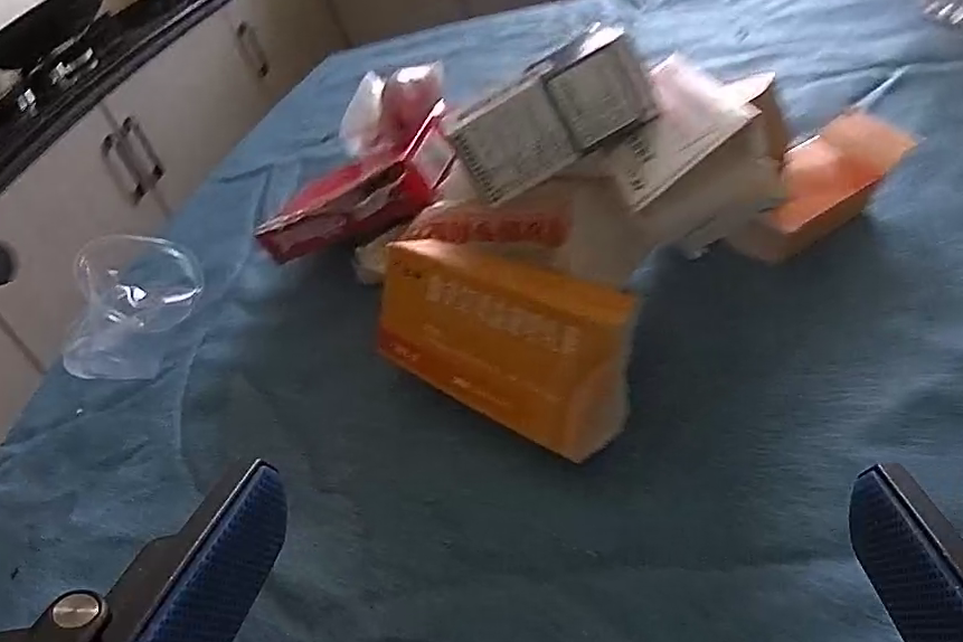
Operator: The orange box seen at (531,345) is fixed in place; which horizontal direction should the red box seen at (364,198) be shifted to reach it?
Robot: Right.
Operator: The orange box seen at (531,345) narrower than 3 inches?
Robot: Yep.
Operator: The orange box seen at (531,345) stays where it is. Does the red box seen at (364,198) need to move up or down in the image to get there?
Robot: Down.
